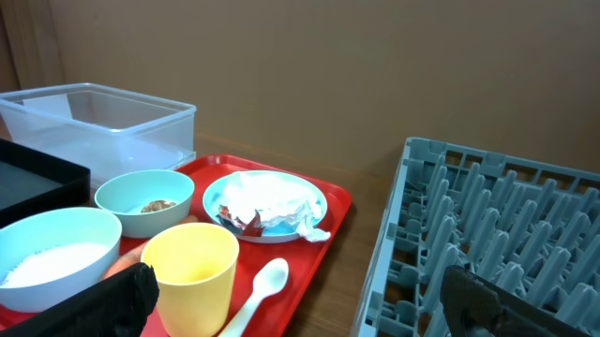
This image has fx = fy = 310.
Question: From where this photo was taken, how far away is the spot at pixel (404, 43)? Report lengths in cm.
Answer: roughly 52.2 centimetres

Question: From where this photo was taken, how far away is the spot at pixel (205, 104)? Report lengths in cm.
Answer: roughly 72.8 centimetres

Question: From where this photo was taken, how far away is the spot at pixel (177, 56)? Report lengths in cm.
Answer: roughly 71.0 centimetres

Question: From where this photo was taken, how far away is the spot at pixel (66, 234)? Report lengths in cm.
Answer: roughly 34.4 centimetres

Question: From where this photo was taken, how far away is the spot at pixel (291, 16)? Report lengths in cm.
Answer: roughly 57.7 centimetres

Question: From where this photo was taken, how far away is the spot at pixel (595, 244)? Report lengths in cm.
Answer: roughly 32.5 centimetres

